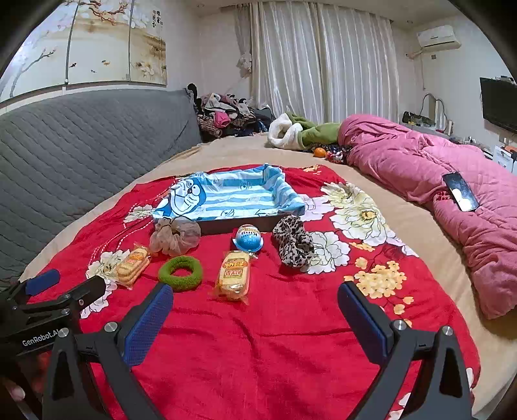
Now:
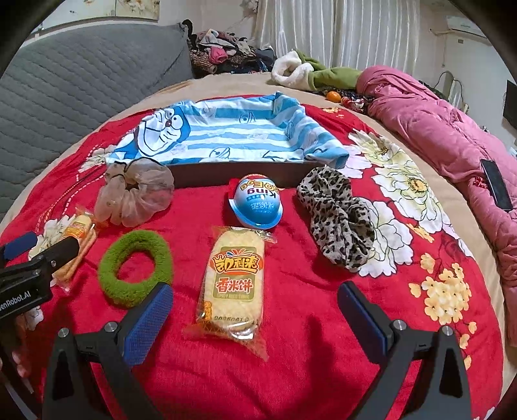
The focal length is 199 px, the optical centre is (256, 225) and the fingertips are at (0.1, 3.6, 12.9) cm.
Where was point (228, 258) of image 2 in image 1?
[231, 263]
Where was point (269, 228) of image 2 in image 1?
[254, 252]
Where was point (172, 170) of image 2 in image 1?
[199, 224]
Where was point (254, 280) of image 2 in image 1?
[242, 270]
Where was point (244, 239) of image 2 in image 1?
[239, 255]
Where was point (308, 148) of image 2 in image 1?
[283, 205]
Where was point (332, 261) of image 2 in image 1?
[286, 264]
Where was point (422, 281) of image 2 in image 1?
[355, 273]
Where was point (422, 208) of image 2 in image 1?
[368, 230]
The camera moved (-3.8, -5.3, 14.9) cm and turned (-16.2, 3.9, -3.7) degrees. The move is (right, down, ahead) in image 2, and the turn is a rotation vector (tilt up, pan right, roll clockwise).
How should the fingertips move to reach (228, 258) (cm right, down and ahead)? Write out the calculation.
Same point in image 1: (231, 263)
Lens distortion: small
Without the rotation = (231, 263) rotated by (16.2, -3.9, 3.7) degrees = (217, 204)
Parallax in y = 204 - 258 = -54 px
Pixels from centre = 204 - 225 = -21 px
Depth = (focal length × move down - pixels from centre × move ahead) / parallax = (199 × (-5.3) - (-21) × 14.9) / (-54) = (-1054.7 - (-312.9)) / (-54) = -741.8 / (-54) = 13.7 cm
Right of the camera = (x - centre x) × depth / focal length = (228 - 256) × 13.7 / 199 = -1.9 cm
Down from the camera = (y - centre y) × depth / focal length = (258 - 225) × 13.7 / 199 = 2.3 cm
From the fingertips = (right, down, depth) - fingertips = (-1.9, 2.3, 13.7) - (0.1, 3.6, 12.9) = (-2.0, -1.3, 0.8) cm
Between the fingers? maybe
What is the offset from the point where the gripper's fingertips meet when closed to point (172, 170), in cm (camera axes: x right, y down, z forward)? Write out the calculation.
Same point in image 1: (199, 224)
Lens distortion: too large to triangulate
Depth by eye ≈ 22.9 cm
Right of the camera ≈ -10.7 cm
Down from the camera ≈ -7.0 cm
From the fingertips = (right, down, depth) - fingertips = (-10.7, -7.0, 22.9) - (0.1, 3.6, 12.9) = (-10.8, -10.6, 10.0) cm
Between the fingers? no
